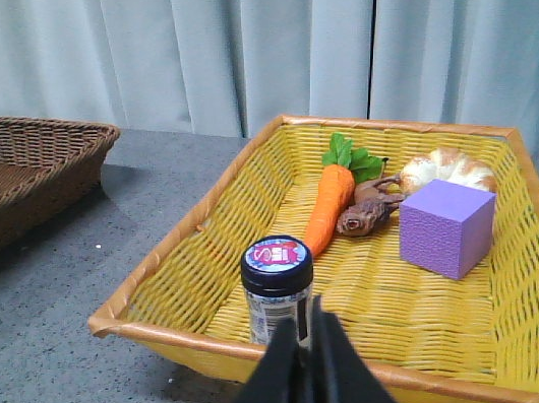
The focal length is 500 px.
[request] Considering only the jar and the toy carrot, is the toy carrot in the background or the foreground?
[reply] the background
[request] Which direction, right or left, would you tug the purple block located at <445, 218> to get it nearer the middle of the image?
[reply] left
[request] If the toy carrot were stacked directly on top of the purple block located at <445, 218>, which way would the toy carrot have to shift sideways in the image: left or right?
[reply] right
[request] Which of the toy carrot or the jar would a wiper moving downward from the image's top border reach sooner?
[reply] the toy carrot
[request] Cutting a taut straight cable from the camera to each object, which object, the toy carrot or the jar, gets the longer cable?
[reply] the toy carrot
